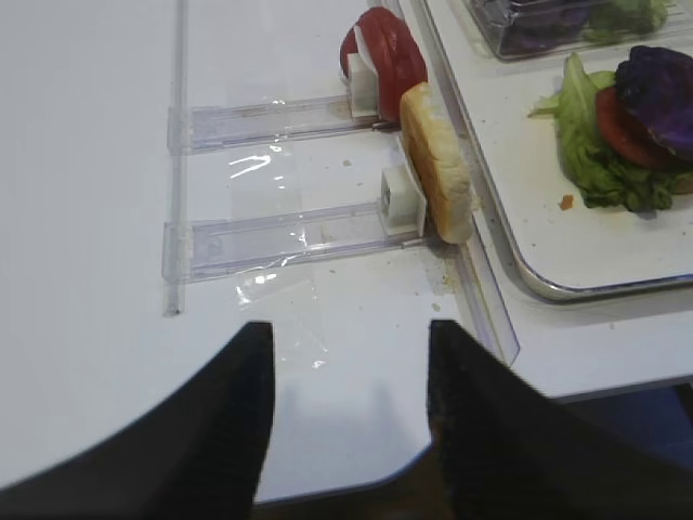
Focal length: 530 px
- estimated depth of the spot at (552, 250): 0.319 metres.
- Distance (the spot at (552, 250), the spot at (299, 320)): 0.156 metres.
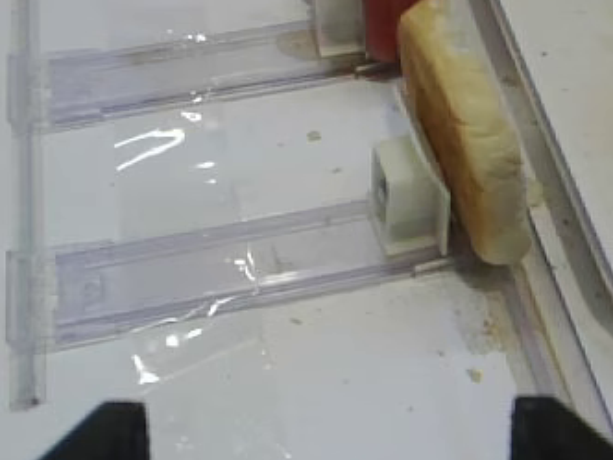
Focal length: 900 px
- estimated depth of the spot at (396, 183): 0.293 metres.
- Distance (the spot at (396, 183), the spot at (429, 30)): 0.050 metres.
